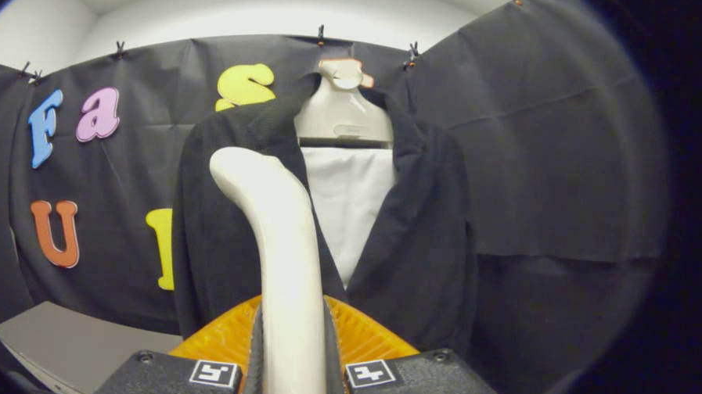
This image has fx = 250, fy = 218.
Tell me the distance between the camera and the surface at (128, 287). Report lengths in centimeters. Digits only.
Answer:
54.2
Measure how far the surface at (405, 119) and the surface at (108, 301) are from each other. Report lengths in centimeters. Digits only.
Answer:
110.0
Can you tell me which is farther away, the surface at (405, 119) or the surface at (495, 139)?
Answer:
surface at (495, 139)
